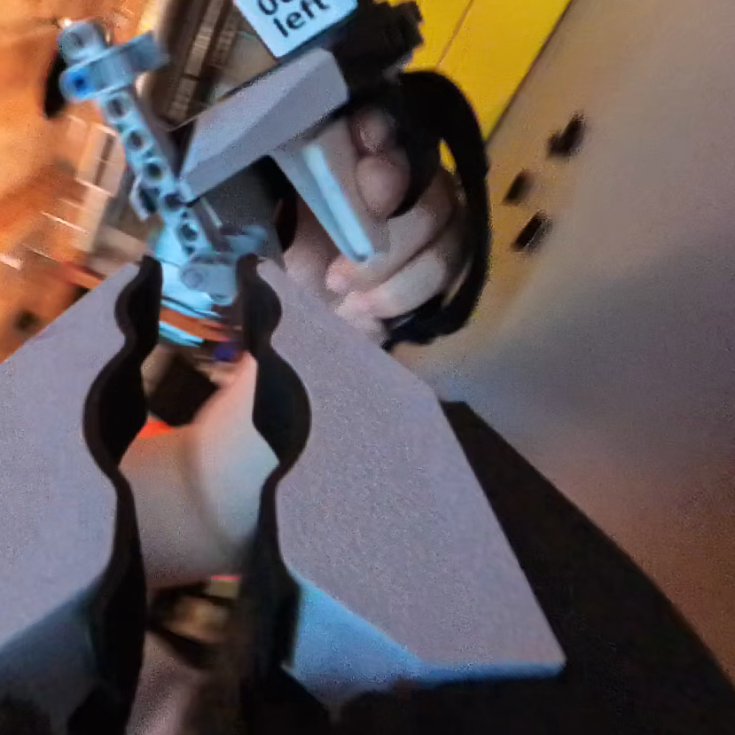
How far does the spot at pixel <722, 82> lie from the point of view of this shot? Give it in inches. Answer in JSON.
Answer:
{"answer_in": 8.8}
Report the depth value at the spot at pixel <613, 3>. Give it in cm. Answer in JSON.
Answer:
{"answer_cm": 35.5}
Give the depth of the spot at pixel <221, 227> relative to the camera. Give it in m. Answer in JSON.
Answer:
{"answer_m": 0.167}
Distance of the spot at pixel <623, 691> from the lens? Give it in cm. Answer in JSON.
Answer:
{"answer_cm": 7.1}
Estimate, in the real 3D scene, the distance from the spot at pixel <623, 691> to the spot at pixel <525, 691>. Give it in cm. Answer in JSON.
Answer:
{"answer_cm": 0.8}
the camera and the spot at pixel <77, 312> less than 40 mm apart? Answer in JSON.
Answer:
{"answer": false}
